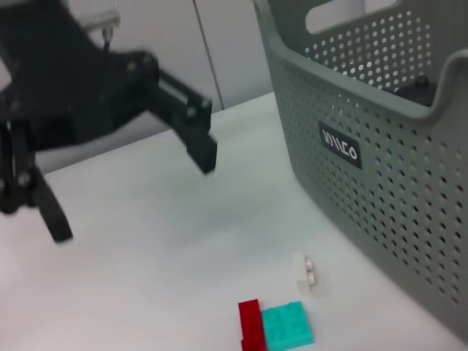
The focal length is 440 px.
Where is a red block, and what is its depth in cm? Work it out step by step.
Location: (250, 326)
Opposite edges: (240, 326), (261, 324)
Size in pixels = sqrt((261 - 240)^2 + (326 - 324)^2) = 21 px
True size ≈ 1.6 cm
Distance = focal length * true size / size in pixels = 440 * 1.6 / 21 = 33.5 cm
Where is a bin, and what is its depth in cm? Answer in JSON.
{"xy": [381, 168], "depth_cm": 27.9}
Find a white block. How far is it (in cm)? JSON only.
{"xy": [303, 273], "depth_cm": 34.8}
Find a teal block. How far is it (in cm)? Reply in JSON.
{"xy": [287, 326], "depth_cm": 31.5}
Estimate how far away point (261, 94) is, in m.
0.729
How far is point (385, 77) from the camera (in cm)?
51.1
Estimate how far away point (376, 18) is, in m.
0.478
